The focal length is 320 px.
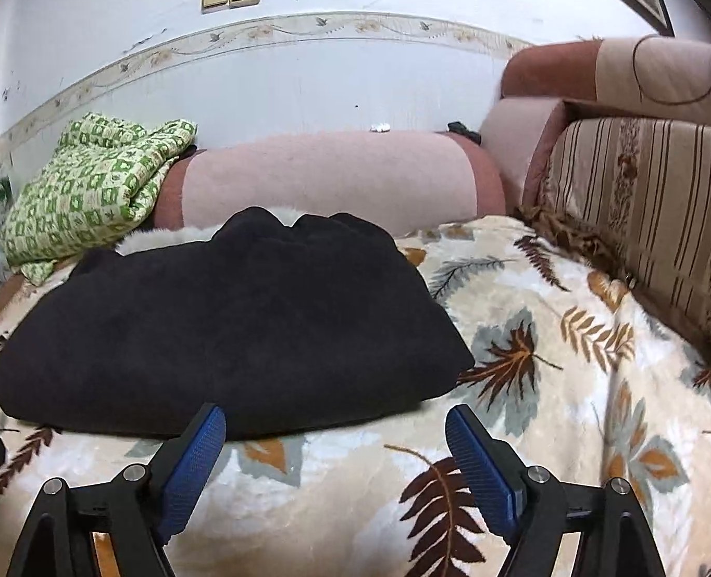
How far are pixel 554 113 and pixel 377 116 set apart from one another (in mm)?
469

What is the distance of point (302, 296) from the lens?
0.761ft

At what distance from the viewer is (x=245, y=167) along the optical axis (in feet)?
1.911

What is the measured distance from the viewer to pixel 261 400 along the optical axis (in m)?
0.187

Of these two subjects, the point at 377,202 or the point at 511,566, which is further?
the point at 377,202

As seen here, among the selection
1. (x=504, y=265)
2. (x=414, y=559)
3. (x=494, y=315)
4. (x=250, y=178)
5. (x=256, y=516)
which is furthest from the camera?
(x=250, y=178)

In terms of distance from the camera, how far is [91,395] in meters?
0.166

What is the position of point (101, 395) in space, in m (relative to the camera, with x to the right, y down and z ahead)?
(-0.184, 0.073, 0.168)

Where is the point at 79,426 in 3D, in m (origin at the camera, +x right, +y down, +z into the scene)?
(-0.237, 0.113, 0.178)

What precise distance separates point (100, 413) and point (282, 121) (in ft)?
2.642

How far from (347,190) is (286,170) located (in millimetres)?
124

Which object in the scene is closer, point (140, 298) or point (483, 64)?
point (140, 298)

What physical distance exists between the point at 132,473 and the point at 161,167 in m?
0.714

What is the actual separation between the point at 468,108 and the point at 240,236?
2.792 feet

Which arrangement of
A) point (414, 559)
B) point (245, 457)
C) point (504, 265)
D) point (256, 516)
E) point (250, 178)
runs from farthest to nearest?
point (250, 178)
point (504, 265)
point (245, 457)
point (256, 516)
point (414, 559)

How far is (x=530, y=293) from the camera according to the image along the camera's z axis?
343mm

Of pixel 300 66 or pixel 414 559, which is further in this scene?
pixel 300 66

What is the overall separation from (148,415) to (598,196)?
73.6cm

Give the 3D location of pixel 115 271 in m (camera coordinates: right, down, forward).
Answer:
(-0.216, -0.021, 0.231)

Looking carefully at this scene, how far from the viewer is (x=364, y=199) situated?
60.5cm

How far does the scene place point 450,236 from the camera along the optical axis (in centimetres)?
58.2

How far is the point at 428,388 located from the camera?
0.701 ft

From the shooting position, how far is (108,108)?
62.3 centimetres
